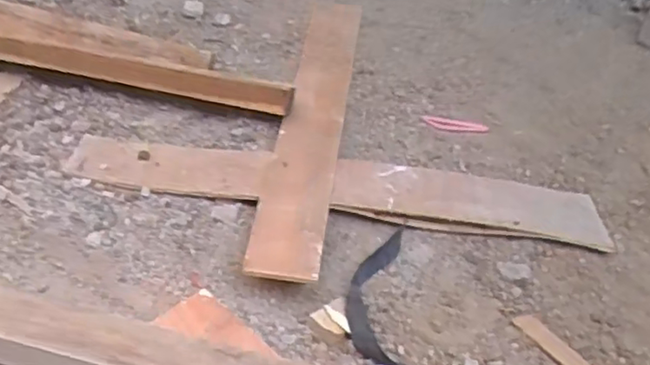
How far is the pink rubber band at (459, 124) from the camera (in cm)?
101.1
